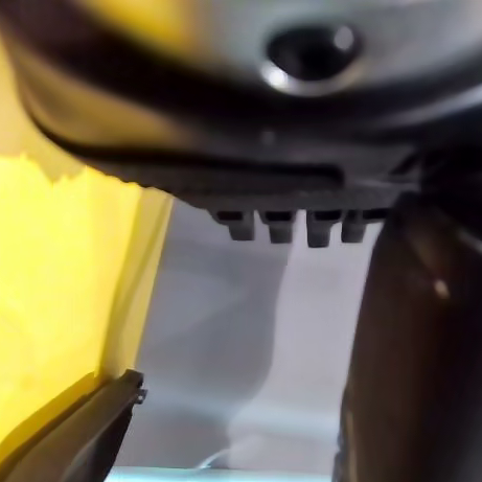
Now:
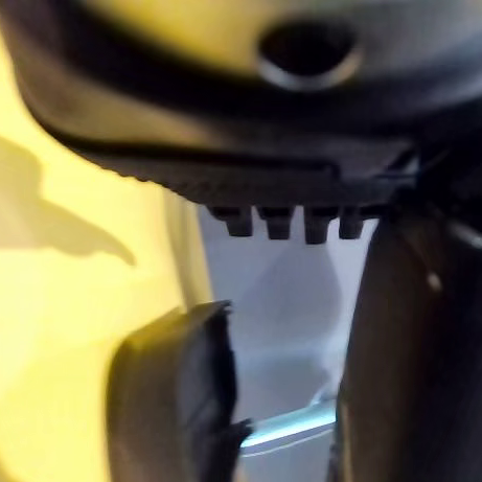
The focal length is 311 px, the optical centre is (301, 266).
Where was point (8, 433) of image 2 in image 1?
out of view
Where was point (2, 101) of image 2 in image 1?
[4, 256]
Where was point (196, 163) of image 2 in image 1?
on the gripper
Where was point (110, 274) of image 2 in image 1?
[36, 367]
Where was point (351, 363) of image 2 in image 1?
on the gripper
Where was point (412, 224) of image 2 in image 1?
on the gripper
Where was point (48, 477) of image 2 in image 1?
out of view
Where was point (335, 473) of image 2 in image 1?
on the gripper
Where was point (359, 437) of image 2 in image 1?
on the gripper
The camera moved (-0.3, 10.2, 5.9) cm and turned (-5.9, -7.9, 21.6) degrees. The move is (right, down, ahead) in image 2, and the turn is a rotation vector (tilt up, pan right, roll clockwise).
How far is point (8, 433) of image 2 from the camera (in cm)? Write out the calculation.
Same point in image 1: out of view, so can't triangulate
Depth ≈ 10.1 cm
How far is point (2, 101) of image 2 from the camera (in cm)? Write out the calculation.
Same point in image 1: (4, 256)
Lens distortion: too large to triangulate
Depth ≈ 13.1 cm
